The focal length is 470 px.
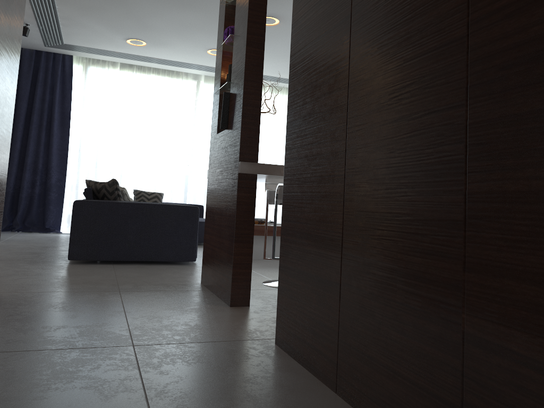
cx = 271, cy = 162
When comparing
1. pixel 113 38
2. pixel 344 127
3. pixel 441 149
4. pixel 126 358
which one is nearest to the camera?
pixel 441 149

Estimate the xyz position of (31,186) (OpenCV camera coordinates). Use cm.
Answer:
(-336, 34, 654)

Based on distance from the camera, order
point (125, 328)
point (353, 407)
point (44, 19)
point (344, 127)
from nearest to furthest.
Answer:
point (353, 407) < point (344, 127) < point (125, 328) < point (44, 19)

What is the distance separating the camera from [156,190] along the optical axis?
715 cm

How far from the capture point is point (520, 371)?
80 centimetres

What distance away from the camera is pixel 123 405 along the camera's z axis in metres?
1.21

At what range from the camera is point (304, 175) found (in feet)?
5.59

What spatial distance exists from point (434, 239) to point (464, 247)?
0.29ft

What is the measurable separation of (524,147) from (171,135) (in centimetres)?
682

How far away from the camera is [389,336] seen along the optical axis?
1.15 meters

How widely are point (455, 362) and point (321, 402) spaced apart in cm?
50

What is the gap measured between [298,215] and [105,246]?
8.26 feet

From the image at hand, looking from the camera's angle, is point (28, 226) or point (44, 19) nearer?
point (44, 19)

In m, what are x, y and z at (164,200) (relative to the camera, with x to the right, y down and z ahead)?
(-1.64, 0.58, 7.21)

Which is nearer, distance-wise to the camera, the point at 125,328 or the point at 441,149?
the point at 441,149

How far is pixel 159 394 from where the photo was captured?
4.24ft

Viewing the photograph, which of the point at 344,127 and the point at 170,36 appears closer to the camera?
the point at 344,127

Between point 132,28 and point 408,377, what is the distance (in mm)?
5356

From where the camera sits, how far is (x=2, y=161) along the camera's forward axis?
2.27 meters

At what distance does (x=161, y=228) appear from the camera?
3903mm

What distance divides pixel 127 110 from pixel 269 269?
4173 millimetres

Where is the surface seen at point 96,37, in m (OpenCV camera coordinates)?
(-2.24, -1.59, 5.97)

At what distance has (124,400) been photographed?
1.24 metres
